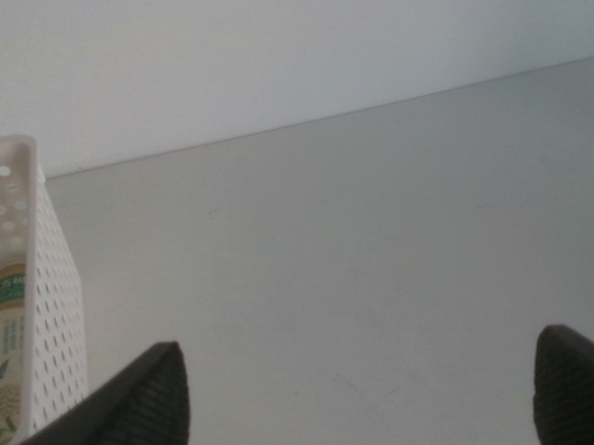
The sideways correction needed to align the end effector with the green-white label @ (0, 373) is 22.6cm to the left.
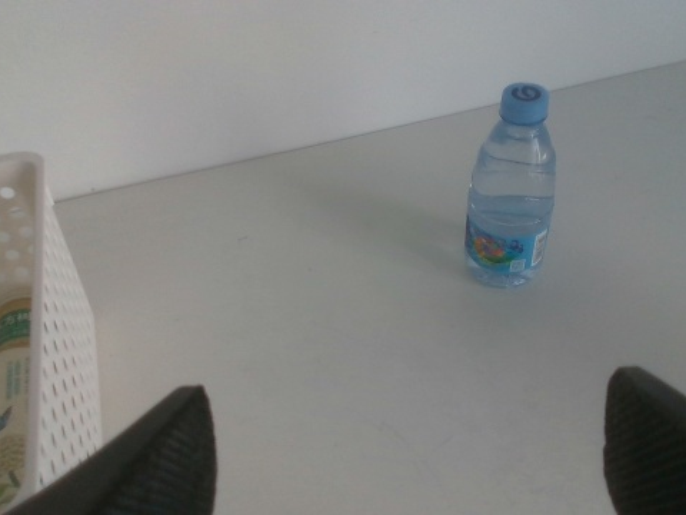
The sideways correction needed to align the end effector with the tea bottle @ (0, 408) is 23.2cm to the left.
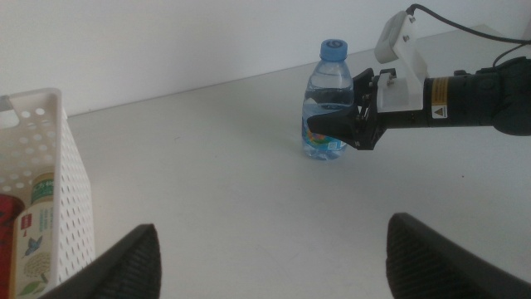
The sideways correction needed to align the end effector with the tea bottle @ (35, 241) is 22.9cm to the left.
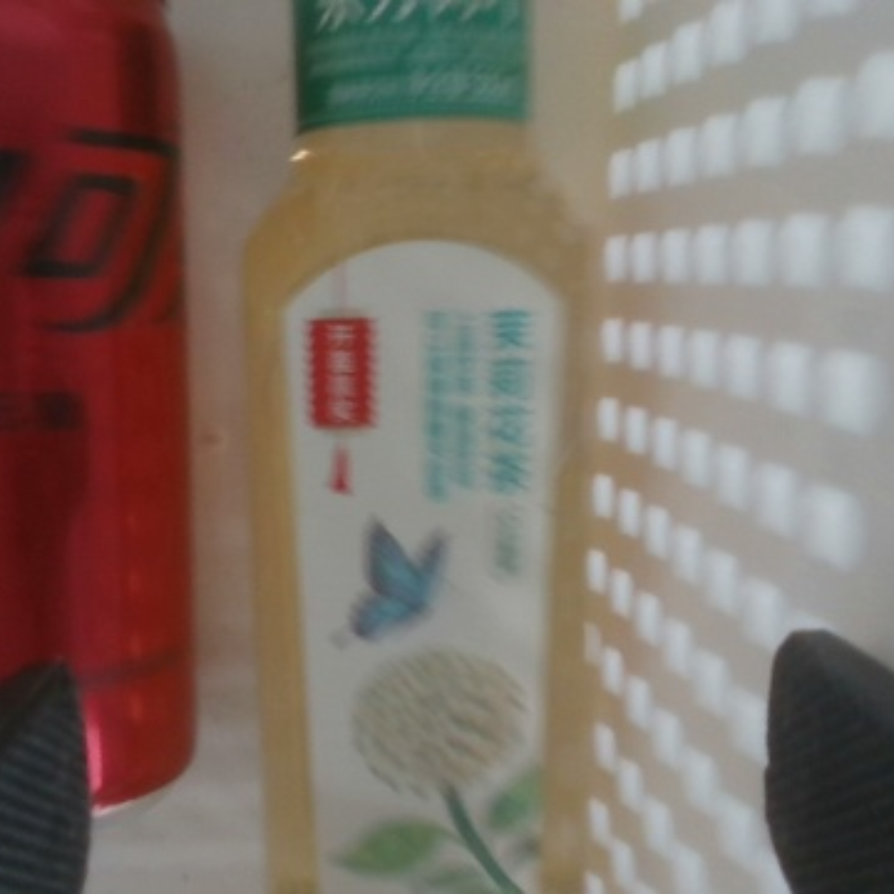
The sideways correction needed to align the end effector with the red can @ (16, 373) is 6.4cm to the left.
